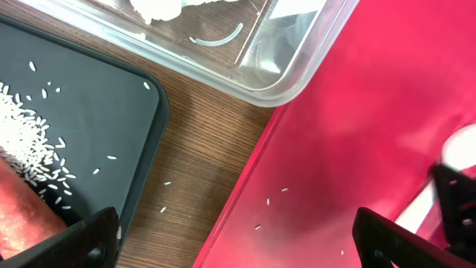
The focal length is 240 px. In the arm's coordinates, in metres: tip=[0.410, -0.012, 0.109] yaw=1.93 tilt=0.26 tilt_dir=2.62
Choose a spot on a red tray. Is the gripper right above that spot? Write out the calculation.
Red tray: pixel (372, 112)
Going straight down, the gripper lands at: (208, 134)
Offset right in the image: about 0.159 m
Offset up in the image: about 0.016 m
Image right, in the arm's axes = (cos(yaw), sin(yaw)) = (cos(1.93), sin(1.93)) = (-0.352, 0.936)
Image up, in the arm's axes = (-sin(yaw), cos(yaw)) = (-0.936, -0.352)
Move = offset right * image right + offset up * image up = 0.159 * (-0.352, 0.936) + 0.016 * (-0.936, -0.352) = (-0.071, 0.143) m
New position = tip + move = (0.410, -0.012) + (-0.071, 0.143) = (0.339, 0.131) m
Distance to move = sqrt((-0.071)^2 + 0.143^2) = 0.160 m
Lined up (within 0.02 m)? 0.160 >= 0.02, so no
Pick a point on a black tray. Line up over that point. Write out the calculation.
Black tray: pixel (97, 105)
Going straight down, the gripper lands at: (208, 134)
Offset right in the image: about -0.083 m
Offset up in the image: about 0.028 m
Image right, in the arm's axes = (cos(yaw), sin(yaw)) = (cos(1.93), sin(1.93)) = (-0.352, 0.936)
Image up, in the arm's axes = (-sin(yaw), cos(yaw)) = (-0.936, -0.352)
Move = offset right * image right + offset up * image up = -0.083 * (-0.352, 0.936) + 0.028 * (-0.936, -0.352) = (0.003, -0.088) m
New position = tip + move = (0.410, -0.012) + (0.003, -0.088) = (0.413, -0.100) m
Distance to move = sqrt(0.003^2 + (-0.088)^2) = 0.088 m
Lined up to begin with (within 0.02 m)? 0.088 >= 0.02, so no
